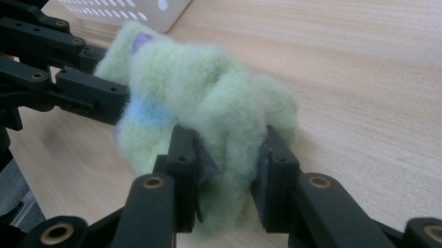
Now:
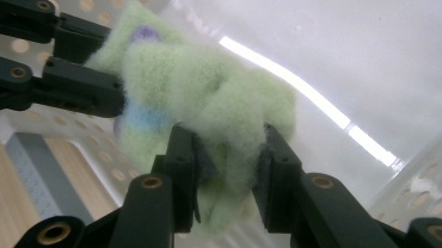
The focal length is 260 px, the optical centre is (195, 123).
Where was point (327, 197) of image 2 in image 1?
on the gripper
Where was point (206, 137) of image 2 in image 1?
moved
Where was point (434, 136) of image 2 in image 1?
out of view
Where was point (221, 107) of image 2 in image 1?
moved
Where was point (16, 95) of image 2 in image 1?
on the gripper
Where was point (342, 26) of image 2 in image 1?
out of view
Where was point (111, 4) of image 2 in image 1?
out of view
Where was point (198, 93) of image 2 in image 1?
moved
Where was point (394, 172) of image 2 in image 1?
out of view
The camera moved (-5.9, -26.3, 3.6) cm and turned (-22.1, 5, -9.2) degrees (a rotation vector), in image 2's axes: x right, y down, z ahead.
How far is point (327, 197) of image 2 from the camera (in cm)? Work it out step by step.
In image 1: it moves with the camera, so can't triangulate
Estimated depth ~ 6.3 cm
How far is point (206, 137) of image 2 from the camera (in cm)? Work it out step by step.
In image 1: it moved, so can't triangulate
Estimated depth ~ 8.8 cm
